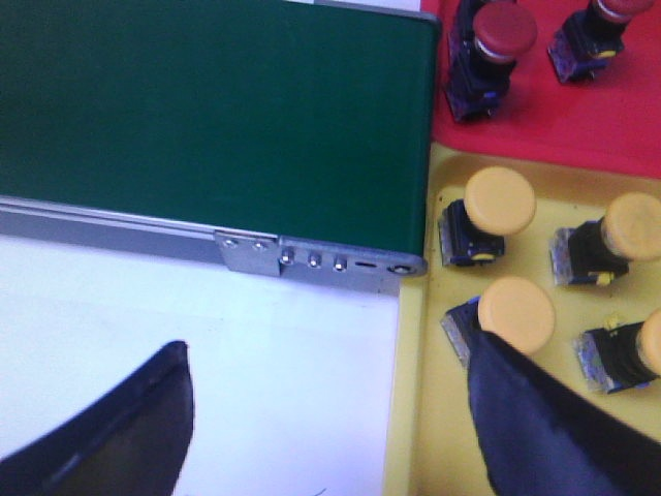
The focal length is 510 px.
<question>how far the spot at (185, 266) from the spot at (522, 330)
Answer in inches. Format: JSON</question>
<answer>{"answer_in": 8.0}</answer>
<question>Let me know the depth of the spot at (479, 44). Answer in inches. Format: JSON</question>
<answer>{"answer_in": 12.3}</answer>
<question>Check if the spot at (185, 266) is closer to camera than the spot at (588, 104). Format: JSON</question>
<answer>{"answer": true}</answer>
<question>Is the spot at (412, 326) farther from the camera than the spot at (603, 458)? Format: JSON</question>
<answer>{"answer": true}</answer>
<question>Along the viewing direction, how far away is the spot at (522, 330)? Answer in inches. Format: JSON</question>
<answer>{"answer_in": 9.8}</answer>
